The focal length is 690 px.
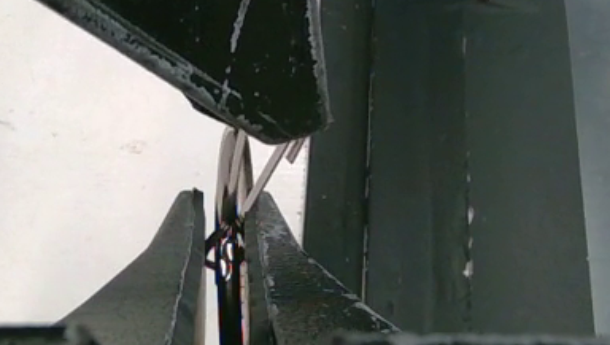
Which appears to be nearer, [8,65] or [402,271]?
[402,271]

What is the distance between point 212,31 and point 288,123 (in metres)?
0.024

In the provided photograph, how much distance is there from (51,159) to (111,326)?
0.405 m

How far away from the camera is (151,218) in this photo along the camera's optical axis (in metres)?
0.436

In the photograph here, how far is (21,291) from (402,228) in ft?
0.787

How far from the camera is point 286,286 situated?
9.2 cm

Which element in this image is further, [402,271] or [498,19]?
[498,19]

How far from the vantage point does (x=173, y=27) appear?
0.110 metres

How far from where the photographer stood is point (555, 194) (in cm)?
43.8

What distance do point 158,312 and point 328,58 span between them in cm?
41.0

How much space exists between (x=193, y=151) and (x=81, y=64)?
0.361 ft

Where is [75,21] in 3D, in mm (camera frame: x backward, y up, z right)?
(-103, 23, -36)

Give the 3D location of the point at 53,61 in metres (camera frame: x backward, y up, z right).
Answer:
(-0.481, 0.080, -0.183)

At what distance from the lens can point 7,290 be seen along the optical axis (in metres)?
0.422

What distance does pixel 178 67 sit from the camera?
0.113m

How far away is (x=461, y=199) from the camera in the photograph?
1.442ft

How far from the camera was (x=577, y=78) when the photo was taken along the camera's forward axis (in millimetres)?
466

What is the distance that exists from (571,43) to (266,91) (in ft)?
1.329

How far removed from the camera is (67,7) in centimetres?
10.1

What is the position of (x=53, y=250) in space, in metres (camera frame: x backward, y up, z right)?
(-0.430, -0.050, -0.161)
